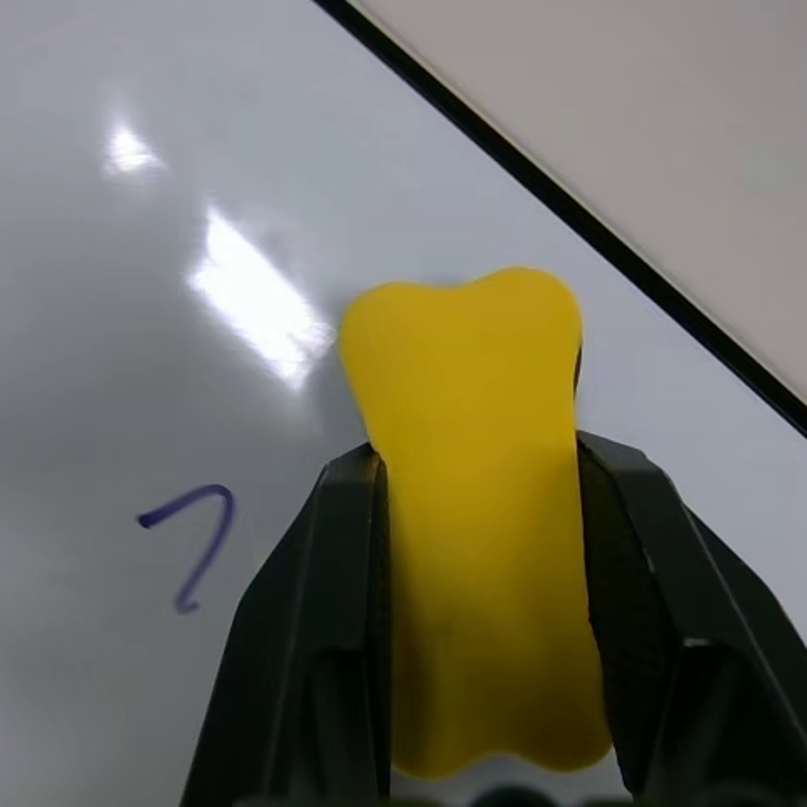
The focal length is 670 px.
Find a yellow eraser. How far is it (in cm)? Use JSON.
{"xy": [459, 374], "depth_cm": 9.4}
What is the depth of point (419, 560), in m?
0.085
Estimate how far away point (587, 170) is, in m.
0.127
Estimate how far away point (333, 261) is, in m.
0.124
